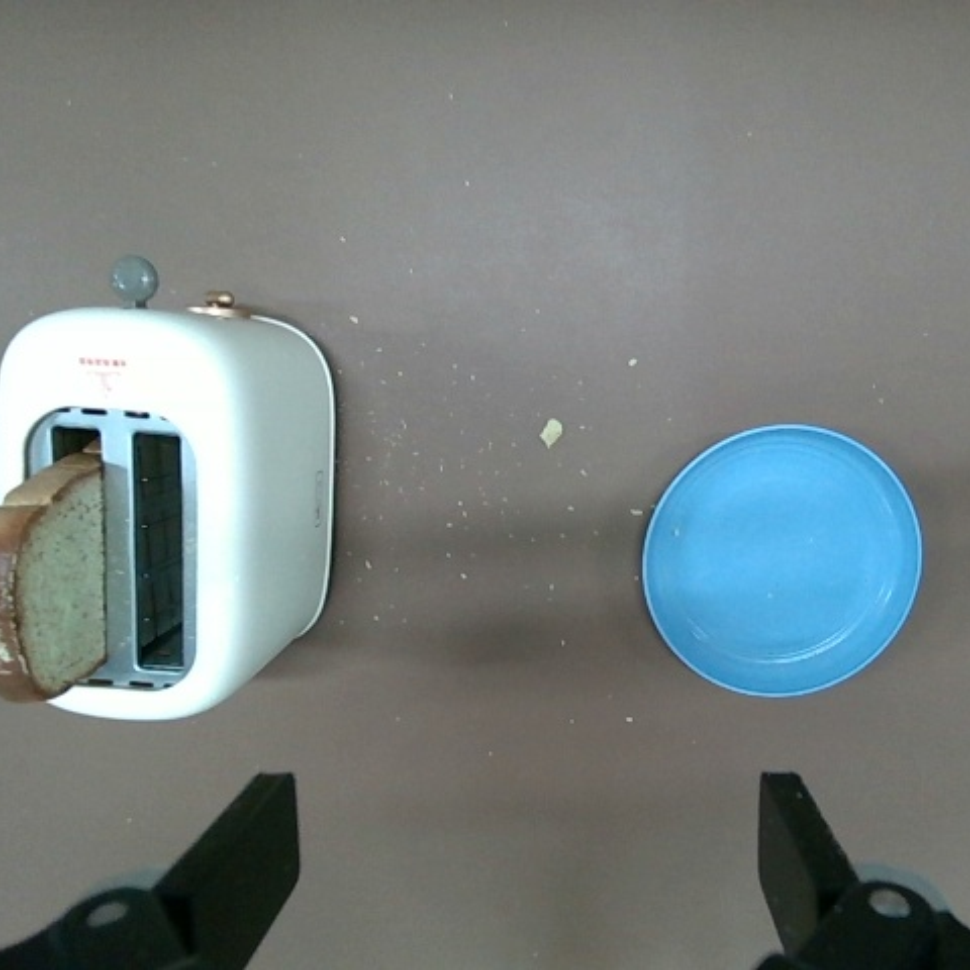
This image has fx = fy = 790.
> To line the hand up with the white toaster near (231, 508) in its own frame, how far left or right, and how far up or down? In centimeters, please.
left 17.2 centimeters, up 3.3 centimeters
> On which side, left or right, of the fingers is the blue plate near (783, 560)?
right
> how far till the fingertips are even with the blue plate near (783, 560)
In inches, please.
around 16.0 inches
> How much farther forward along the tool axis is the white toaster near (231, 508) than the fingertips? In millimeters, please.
around 246 millimeters
